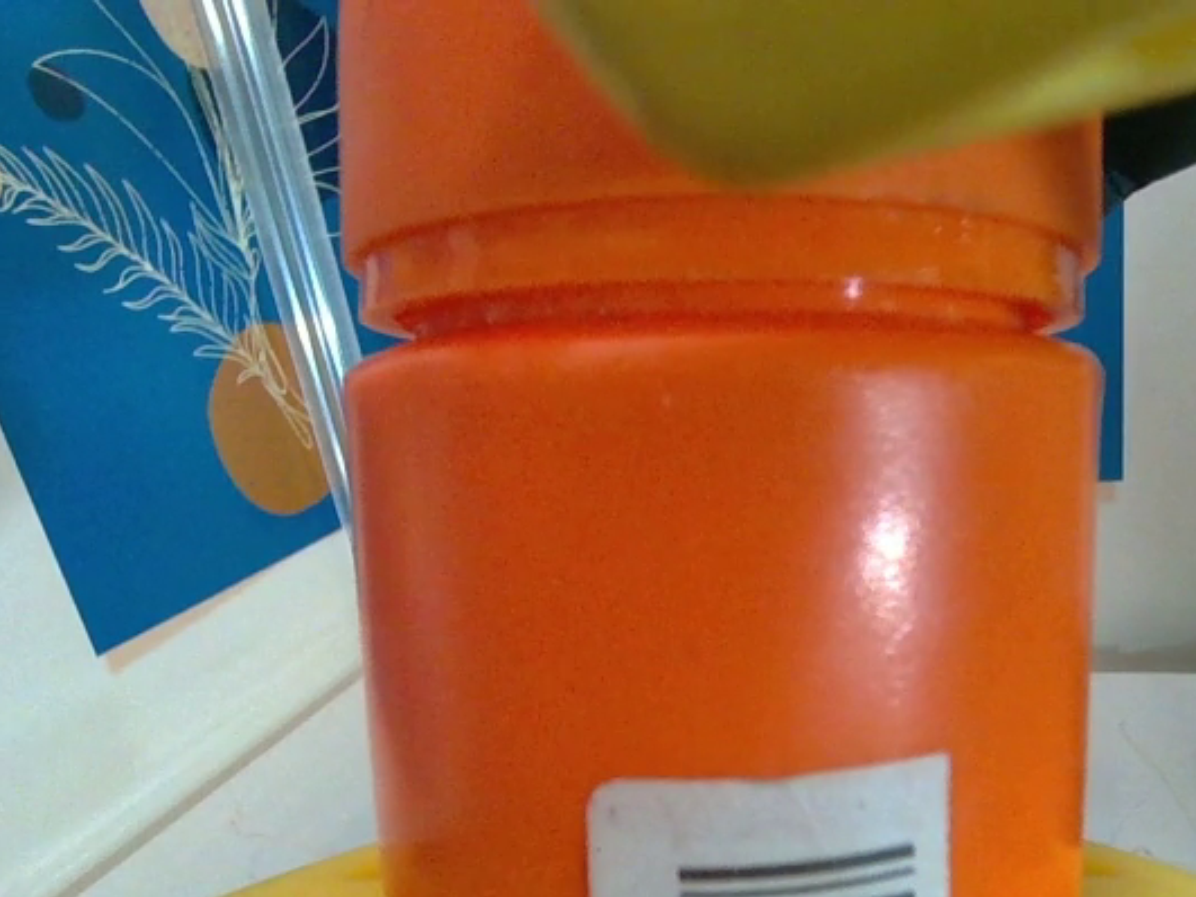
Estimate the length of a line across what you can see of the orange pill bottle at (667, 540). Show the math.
Real size: about 5.1 cm
Opposite edges: (354, 540), (1091, 540)
Size in pixels = 1091 - 354 = 737 px
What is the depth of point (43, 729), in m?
0.558
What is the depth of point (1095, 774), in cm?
52.4
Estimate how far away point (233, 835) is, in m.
0.592
